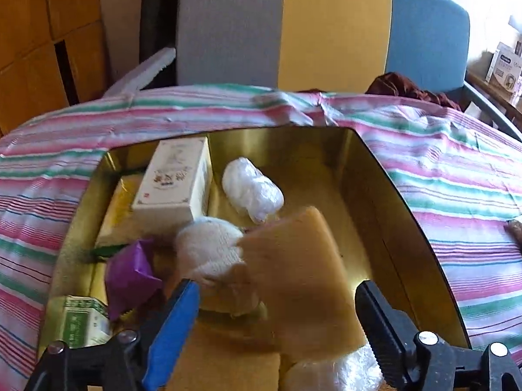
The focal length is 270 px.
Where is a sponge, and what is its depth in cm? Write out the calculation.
Position in the image: (296, 268)
Opposite edges: (266, 306), (346, 272)
Size in the image = √((346 − 266)² + (306 − 272)²) = 87 px
True size ≈ 4.3 cm
Distance from the camera = focal length × true size / size in the image = 270 × 4.3 / 87 = 13.3 cm
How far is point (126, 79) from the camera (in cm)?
57.6
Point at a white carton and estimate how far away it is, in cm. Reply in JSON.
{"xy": [170, 198], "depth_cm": 19.7}
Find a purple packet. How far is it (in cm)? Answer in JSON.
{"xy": [129, 280], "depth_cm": 16.1}
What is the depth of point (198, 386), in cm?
11.7
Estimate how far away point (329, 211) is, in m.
0.263
